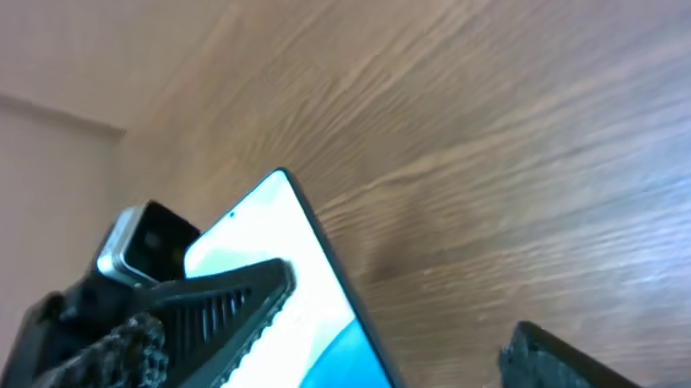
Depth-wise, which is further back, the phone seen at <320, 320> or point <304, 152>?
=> point <304, 152>
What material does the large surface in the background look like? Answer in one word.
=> Wood
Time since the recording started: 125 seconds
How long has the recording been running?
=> 125 seconds
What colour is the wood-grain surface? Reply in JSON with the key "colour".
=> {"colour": "brown"}
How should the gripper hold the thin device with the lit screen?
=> Gently, without pressing hard on the screen.
